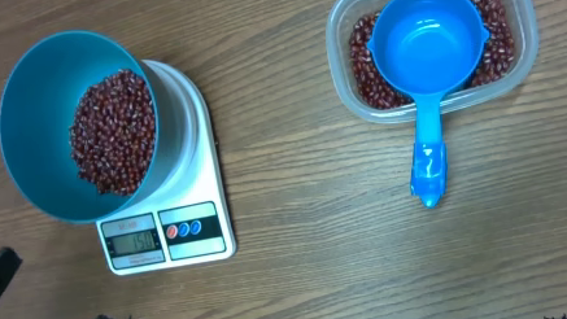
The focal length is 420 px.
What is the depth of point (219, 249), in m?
0.44
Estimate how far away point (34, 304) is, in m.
0.51
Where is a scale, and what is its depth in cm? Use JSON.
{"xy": [169, 232], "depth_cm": 44.5}
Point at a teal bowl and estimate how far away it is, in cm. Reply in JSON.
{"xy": [77, 57], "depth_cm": 39.5}
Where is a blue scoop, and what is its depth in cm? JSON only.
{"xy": [431, 35], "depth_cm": 36.9}
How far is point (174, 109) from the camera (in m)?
0.39
